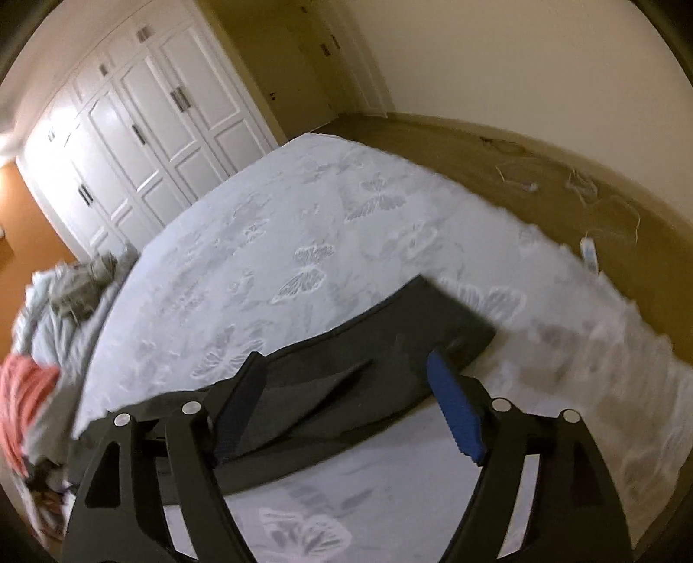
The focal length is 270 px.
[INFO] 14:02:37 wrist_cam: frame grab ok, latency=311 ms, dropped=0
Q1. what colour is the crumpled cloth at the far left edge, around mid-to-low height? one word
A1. Orange

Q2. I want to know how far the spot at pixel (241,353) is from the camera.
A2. 322 mm

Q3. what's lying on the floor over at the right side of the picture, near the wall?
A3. It's a white cable or cord lying loosely on the floor.

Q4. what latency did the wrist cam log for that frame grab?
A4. The logged latency was 311 ms.

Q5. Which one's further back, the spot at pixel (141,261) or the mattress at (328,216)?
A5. The spot at pixel (141,261)

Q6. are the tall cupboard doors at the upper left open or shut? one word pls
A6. Shut

